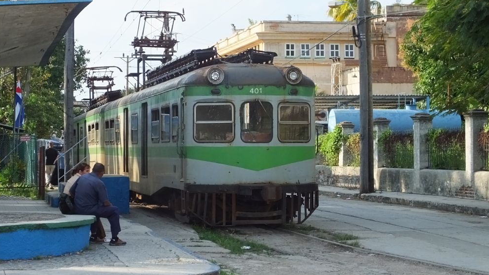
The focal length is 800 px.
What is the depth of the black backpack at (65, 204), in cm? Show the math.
Edges: (64, 192), (66, 214)
Physical span ≈ 33.6 cm
Span in the image = √((66 - 64)² + (214 - 192)²) = 22 px
Depth = focal length × physical span / span in the image = 800 × 33.6 / 22 = 1221.8 cm
